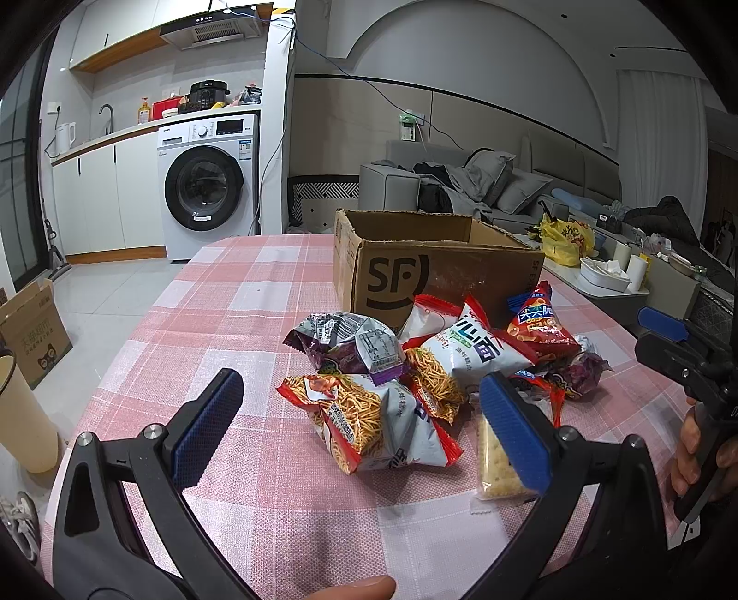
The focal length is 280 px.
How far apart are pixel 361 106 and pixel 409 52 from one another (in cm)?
83.0

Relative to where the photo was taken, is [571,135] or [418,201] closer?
[418,201]

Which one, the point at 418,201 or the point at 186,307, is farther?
the point at 418,201

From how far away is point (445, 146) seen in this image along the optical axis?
250.7 cm

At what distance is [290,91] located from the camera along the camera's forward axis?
1.883 metres

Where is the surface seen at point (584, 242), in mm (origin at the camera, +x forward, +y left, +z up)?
(1074, -1096, 229)

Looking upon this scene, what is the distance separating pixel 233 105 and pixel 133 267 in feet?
5.015

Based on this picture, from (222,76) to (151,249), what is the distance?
172.8 centimetres

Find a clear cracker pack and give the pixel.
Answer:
[496, 466]

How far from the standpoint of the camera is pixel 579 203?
7.365ft

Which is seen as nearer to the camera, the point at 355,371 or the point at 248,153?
the point at 355,371

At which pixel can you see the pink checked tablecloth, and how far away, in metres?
[222, 305], 0.407 metres

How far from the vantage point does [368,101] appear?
7.450 ft

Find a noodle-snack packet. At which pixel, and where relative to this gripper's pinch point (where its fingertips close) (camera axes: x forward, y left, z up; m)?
(378, 427), offset (0.037, -0.011, -0.054)

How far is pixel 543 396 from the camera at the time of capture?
0.226m

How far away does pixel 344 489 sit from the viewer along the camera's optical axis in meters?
0.187

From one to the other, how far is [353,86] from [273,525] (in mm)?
2910

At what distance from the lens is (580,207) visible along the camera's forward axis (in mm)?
2227

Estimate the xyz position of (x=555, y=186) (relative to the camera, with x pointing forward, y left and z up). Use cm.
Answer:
(266.6, -231.2, 122.7)

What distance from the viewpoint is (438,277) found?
1.013 feet
